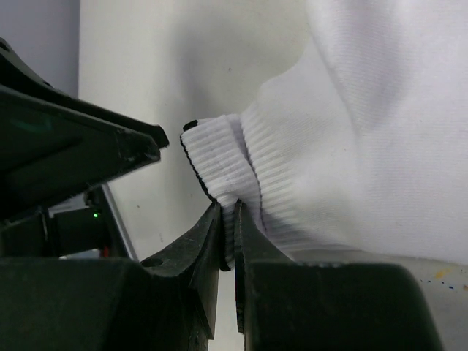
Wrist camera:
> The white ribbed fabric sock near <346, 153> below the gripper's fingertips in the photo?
no
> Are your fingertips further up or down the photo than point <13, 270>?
up
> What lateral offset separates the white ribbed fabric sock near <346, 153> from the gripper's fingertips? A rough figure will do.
right by 2 inches
